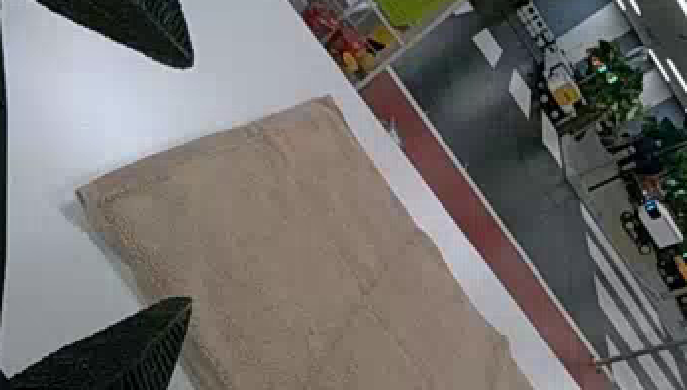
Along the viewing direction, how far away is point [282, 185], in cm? 40.2 cm.
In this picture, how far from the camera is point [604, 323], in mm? 3938 mm.
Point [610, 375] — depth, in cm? 334.5 cm.
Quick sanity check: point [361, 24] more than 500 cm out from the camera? No.
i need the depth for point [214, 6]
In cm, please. 45.6 cm.
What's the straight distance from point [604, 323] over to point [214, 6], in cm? 457.8 cm.
